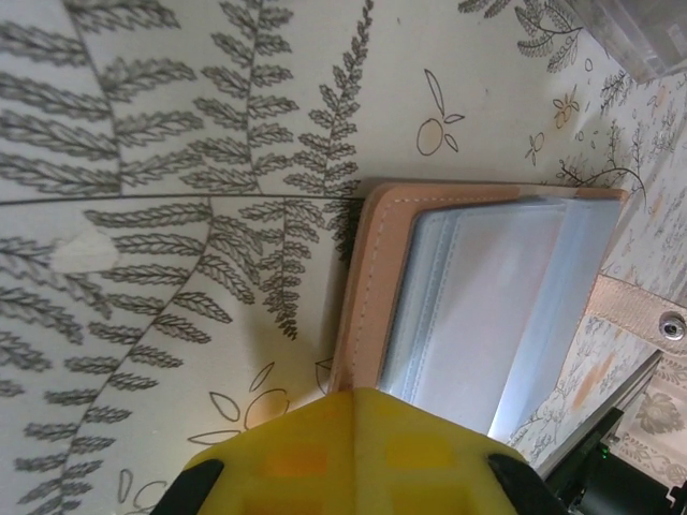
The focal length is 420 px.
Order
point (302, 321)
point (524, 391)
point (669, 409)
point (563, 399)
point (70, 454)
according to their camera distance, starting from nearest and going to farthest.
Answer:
1. point (70, 454)
2. point (302, 321)
3. point (524, 391)
4. point (563, 399)
5. point (669, 409)

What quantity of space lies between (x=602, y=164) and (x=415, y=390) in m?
0.126

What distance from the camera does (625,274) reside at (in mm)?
262

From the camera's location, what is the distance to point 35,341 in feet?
0.173

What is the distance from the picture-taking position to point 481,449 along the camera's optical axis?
6.4 centimetres

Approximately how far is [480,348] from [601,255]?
0.090m

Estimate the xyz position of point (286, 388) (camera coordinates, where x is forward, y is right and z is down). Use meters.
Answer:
(0.088, -0.013, 0.027)

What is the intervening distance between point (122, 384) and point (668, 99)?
246mm

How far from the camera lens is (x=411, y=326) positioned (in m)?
0.094

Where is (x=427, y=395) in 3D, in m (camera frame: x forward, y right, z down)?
(0.110, 0.021, 0.036)

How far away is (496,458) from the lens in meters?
0.062

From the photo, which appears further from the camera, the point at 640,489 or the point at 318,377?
the point at 640,489

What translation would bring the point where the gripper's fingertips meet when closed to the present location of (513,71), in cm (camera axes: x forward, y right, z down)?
(0.8, 3.9, -8.0)

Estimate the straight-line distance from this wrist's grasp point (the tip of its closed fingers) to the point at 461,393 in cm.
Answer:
4.4

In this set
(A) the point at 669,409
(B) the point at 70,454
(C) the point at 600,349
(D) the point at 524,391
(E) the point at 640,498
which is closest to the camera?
(B) the point at 70,454

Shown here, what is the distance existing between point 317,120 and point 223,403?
0.176ft

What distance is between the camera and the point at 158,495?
0.075 m

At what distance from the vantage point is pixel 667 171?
24.1 centimetres

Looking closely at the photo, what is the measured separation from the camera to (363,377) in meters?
0.093

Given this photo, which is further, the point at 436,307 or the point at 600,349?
the point at 600,349

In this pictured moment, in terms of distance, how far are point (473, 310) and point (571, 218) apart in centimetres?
5.2

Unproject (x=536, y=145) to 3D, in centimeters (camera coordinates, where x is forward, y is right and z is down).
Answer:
(12.3, 5.6, -3.3)

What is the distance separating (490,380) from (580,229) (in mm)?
60

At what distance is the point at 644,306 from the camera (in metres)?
0.184

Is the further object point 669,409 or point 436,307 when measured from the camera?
point 669,409

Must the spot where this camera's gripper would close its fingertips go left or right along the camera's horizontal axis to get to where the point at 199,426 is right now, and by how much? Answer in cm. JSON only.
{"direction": "left", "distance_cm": 2.9}

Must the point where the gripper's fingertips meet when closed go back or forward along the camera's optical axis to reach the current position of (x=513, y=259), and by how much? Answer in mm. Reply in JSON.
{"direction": "forward", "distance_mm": 20}
